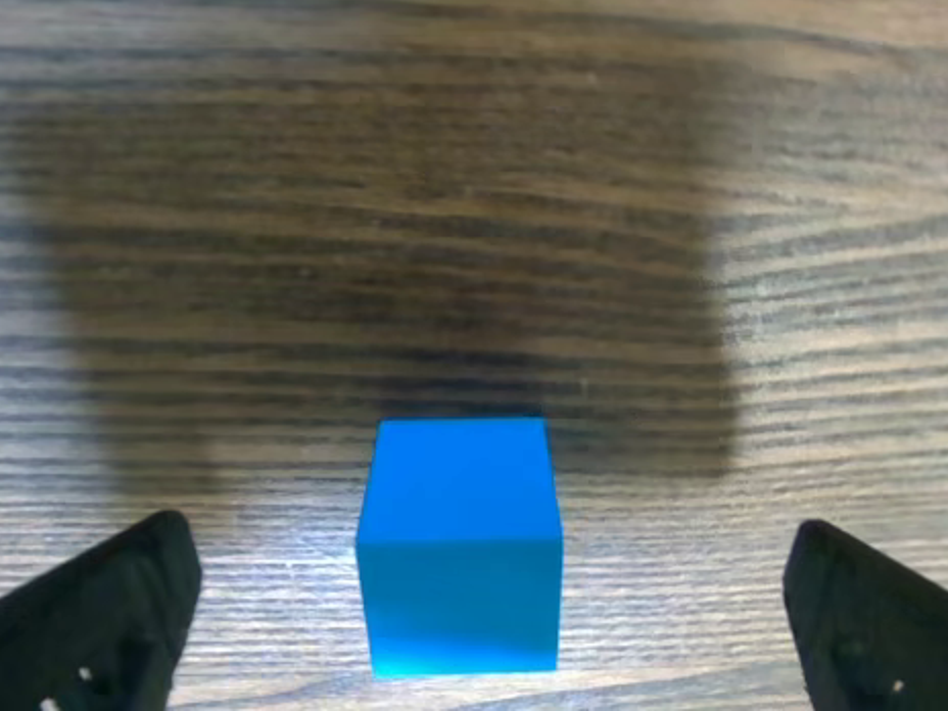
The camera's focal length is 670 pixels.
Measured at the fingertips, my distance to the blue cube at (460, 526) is 19 mm.
